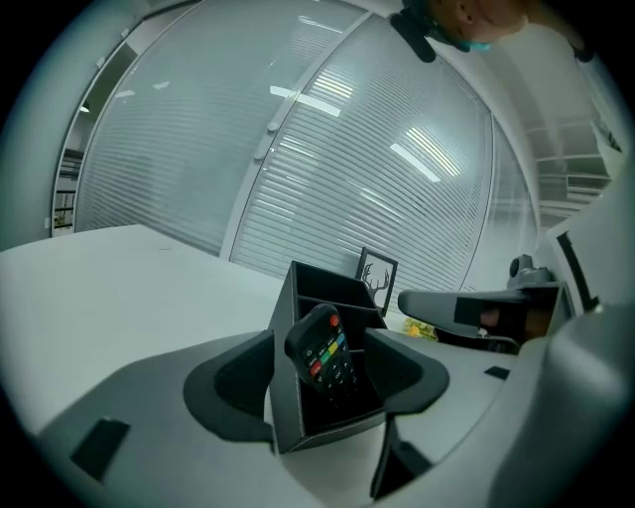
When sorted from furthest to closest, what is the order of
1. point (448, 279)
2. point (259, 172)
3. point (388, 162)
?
point (448, 279) → point (388, 162) → point (259, 172)

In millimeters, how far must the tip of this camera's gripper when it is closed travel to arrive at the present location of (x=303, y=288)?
101

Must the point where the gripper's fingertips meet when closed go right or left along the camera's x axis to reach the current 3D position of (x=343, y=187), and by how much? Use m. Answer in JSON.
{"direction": "right", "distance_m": 0.073}

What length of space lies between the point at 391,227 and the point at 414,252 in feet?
0.526

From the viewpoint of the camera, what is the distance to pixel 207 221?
396 mm

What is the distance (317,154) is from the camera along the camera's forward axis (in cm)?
41.9

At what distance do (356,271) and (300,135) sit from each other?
473mm

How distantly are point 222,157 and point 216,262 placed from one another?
1.056 ft

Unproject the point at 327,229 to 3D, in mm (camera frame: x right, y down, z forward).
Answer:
(29, -81, 480)

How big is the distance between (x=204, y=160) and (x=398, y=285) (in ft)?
2.735

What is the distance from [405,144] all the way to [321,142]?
1.094ft

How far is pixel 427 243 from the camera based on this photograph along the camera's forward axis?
56.1 centimetres

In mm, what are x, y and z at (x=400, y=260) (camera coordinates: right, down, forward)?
(324, 23, 553)

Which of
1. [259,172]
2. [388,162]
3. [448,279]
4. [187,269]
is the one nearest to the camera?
[187,269]

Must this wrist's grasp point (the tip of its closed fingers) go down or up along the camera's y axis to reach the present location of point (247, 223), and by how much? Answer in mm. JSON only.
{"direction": "up", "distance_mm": 149}

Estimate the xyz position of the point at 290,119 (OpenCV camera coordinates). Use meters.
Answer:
(-0.091, -0.428, 0.373)

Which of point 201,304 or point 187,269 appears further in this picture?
point 187,269

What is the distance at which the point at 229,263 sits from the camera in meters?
0.423

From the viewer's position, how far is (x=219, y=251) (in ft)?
1.379

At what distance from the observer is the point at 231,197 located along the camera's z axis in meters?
0.396

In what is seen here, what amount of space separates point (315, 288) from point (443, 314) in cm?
15.7

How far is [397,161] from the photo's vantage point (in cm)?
46.4

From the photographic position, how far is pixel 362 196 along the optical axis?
0.475 meters

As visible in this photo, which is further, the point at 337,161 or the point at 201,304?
the point at 337,161

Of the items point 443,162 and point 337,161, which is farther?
point 443,162

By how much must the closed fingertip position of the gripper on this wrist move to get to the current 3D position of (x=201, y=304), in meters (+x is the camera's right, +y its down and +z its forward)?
(-0.237, 0.044, 0.132)

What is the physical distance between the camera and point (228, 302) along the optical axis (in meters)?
0.285
